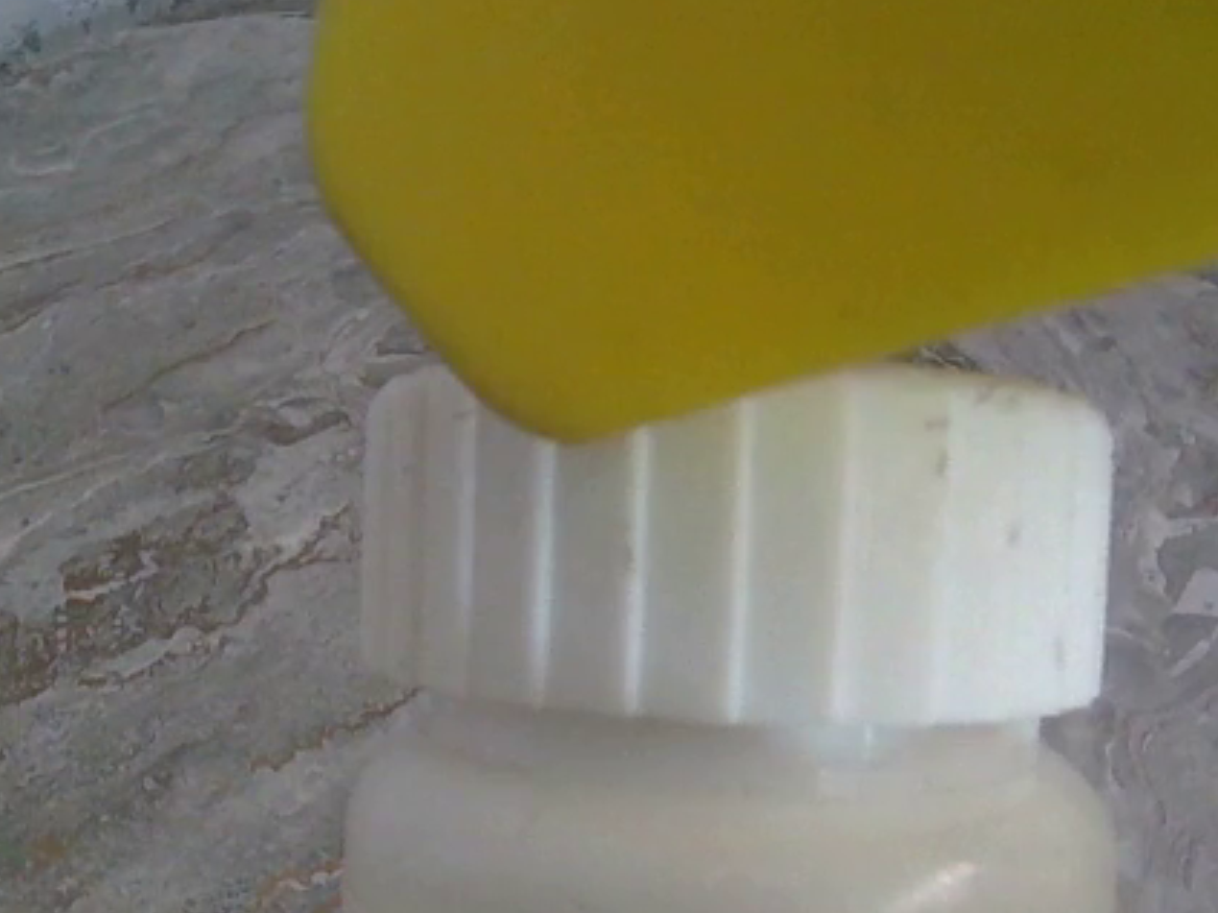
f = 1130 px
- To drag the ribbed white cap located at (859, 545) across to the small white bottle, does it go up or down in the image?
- down
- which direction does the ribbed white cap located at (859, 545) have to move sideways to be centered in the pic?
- left
